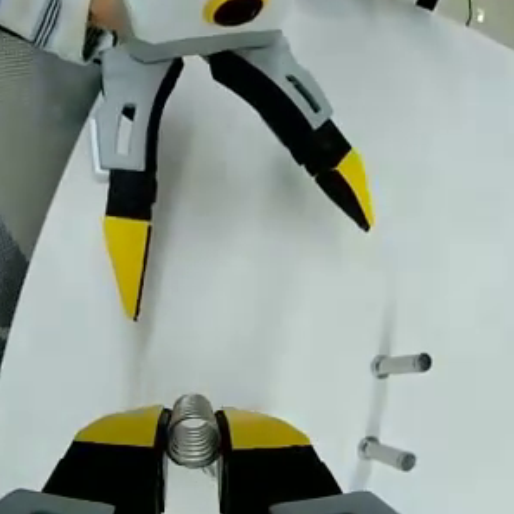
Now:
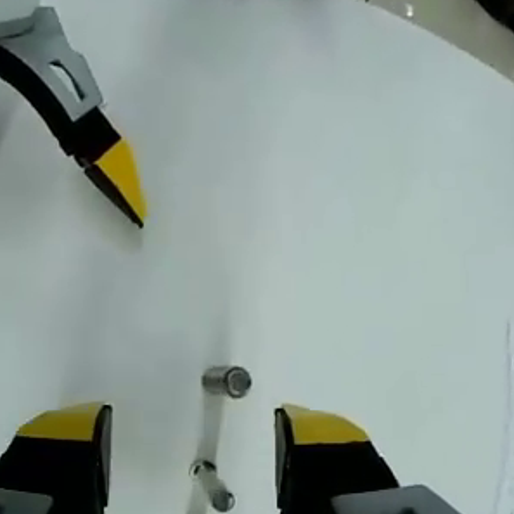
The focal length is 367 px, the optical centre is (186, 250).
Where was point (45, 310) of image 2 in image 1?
[249, 304]
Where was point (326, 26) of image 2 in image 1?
[446, 55]
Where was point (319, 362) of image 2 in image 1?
[457, 354]
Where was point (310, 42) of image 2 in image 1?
[437, 71]
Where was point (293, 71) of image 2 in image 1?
[429, 100]
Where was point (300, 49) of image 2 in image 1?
[430, 78]
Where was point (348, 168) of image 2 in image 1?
[477, 191]
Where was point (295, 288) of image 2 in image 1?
[442, 291]
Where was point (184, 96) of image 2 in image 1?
[348, 118]
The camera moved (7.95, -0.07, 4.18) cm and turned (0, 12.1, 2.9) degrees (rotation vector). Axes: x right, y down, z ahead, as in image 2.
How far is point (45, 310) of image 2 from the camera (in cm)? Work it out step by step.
Same point in image 1: (249, 304)
Lens distortion: too large to triangulate
Depth ≈ 21.3 cm
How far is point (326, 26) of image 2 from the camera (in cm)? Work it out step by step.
Same point in image 1: (446, 55)
Lens distortion: too large to triangulate
Depth ≈ 35.2 cm
